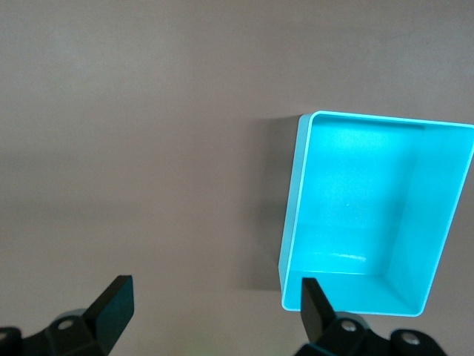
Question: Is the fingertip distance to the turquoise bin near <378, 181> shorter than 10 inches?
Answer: no

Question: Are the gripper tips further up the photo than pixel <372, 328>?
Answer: yes

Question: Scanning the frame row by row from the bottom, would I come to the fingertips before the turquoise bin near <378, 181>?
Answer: yes

